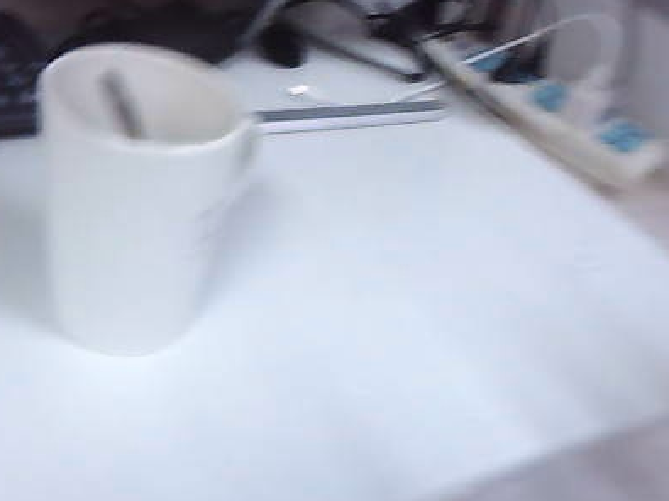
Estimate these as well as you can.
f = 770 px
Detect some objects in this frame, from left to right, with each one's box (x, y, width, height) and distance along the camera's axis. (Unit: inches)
- white mug: [39, 44, 218, 311], 11.5 in
- white power strip: [425, 44, 242, 146], 29.0 in
- white charger plug: [559, 66, 54, 64], 28.9 in

